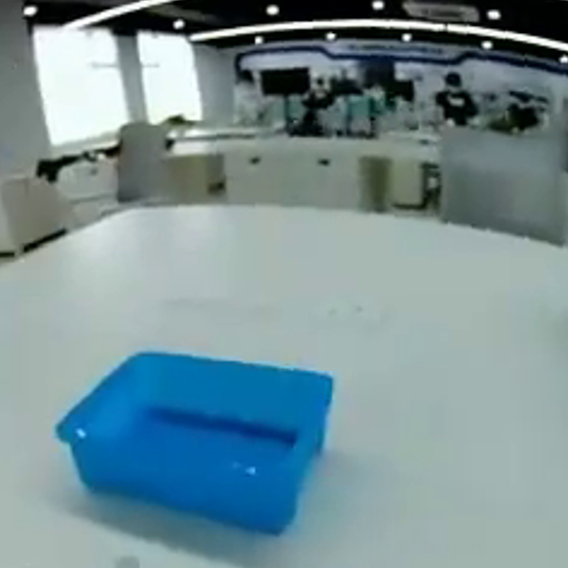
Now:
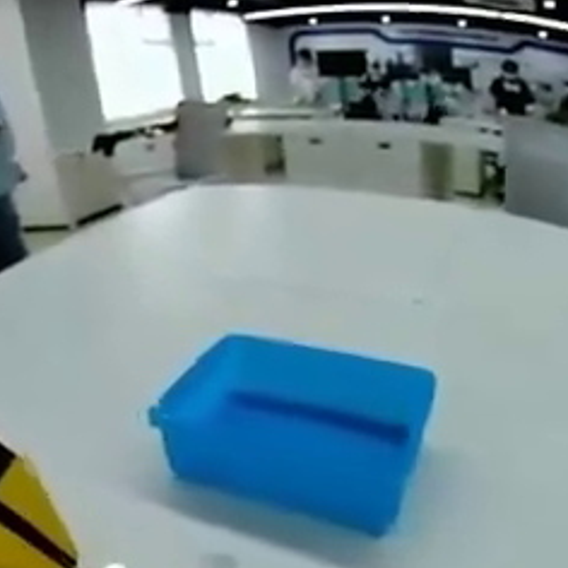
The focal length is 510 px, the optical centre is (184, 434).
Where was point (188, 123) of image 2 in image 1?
[130, 147]
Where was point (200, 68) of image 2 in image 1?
[146, 90]
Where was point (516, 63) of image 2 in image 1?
[459, 75]
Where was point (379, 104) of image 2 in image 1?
[322, 121]
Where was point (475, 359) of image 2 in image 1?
[389, 363]
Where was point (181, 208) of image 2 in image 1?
[119, 231]
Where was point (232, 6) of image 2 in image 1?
[178, 27]
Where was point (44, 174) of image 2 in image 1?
out of view
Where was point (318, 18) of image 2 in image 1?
[264, 36]
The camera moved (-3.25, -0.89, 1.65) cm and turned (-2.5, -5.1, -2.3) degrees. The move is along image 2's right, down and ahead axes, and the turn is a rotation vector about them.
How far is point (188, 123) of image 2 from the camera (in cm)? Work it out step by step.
Same point in image 1: (130, 147)
Lens distortion: too large to triangulate
Depth ≈ 201.6 cm
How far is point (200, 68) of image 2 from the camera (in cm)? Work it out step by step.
Same point in image 1: (146, 90)
Lens distortion: too large to triangulate
Depth ≈ 466.5 cm
